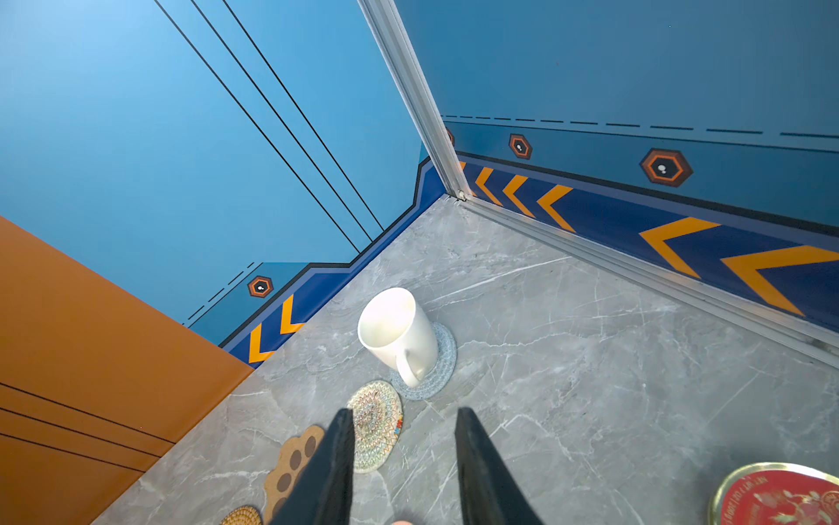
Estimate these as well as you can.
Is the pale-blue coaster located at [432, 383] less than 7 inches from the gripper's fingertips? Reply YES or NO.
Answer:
NO
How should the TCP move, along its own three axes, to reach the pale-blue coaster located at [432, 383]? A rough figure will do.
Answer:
The fingertips will meet the pale-blue coaster located at [432, 383] after a gripper-frame move of 1 inch to the right, 9 inches down and 8 inches forward.
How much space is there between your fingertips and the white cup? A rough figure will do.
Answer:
The white cup is located 10 inches from the end effector's fingertips.
